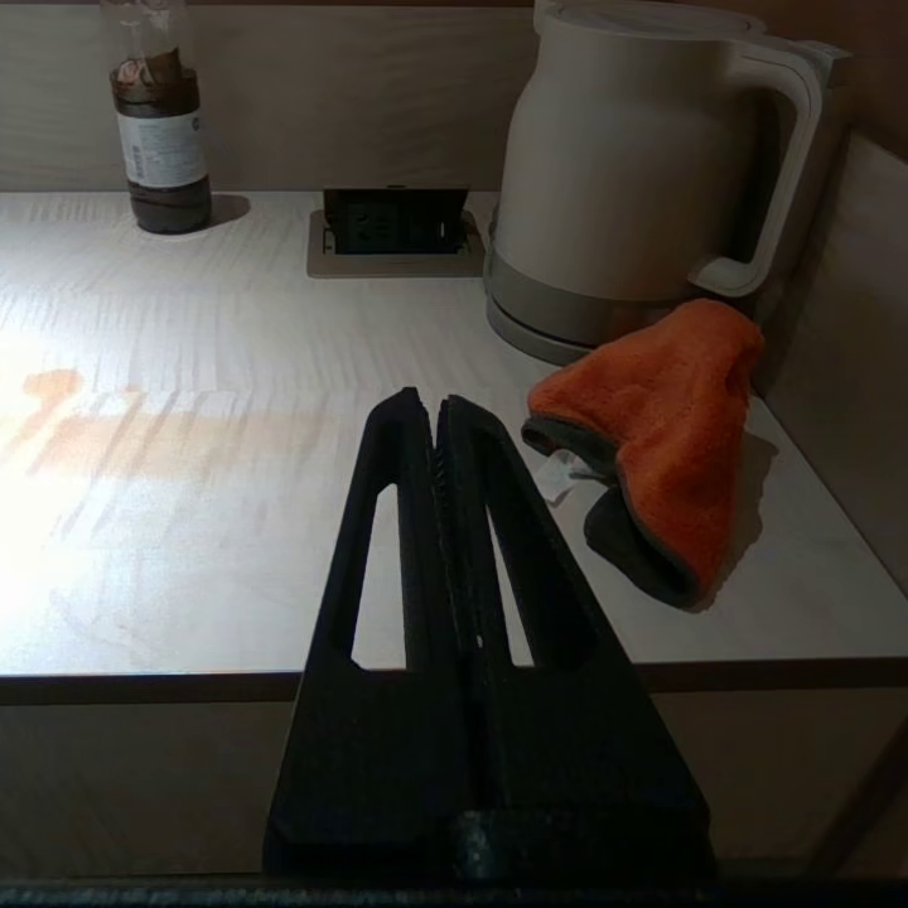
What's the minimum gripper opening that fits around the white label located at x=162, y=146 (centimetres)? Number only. 5.8
